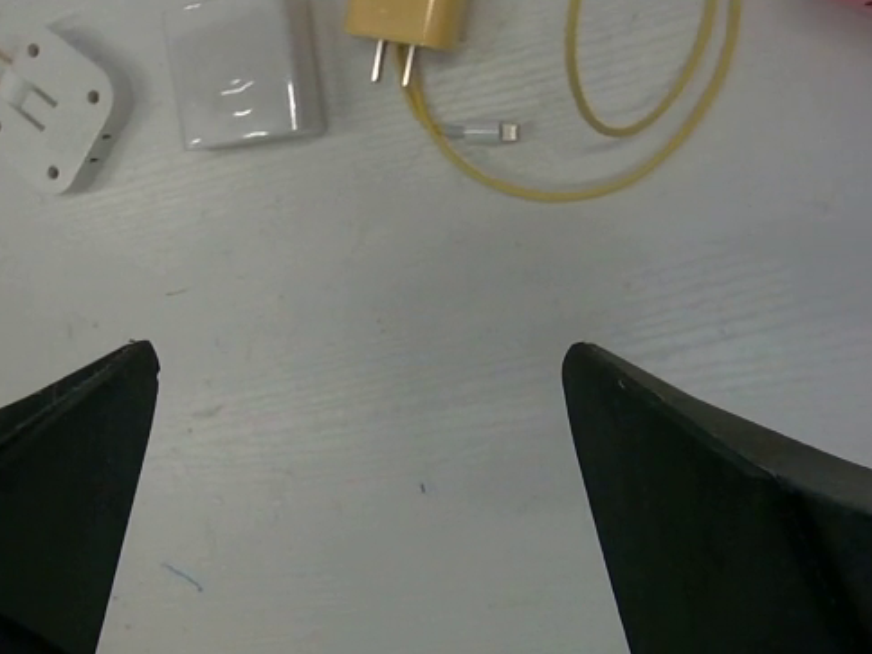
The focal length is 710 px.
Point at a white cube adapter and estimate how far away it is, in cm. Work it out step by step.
Location: (245, 80)
Endpoints: (169, 61), (310, 40)
Size in pixels = sqrt((310 - 169)^2 + (61 - 40)^2) = 143 px
Actual size ≈ 5.6 cm
Distance = focal length * actual size / size in pixels = 710 * 5.6 / 143 = 27.8 cm
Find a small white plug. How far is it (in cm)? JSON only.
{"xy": [49, 119], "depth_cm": 31.2}
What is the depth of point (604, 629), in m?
0.302
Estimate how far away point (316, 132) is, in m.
0.288
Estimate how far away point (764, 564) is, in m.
0.075
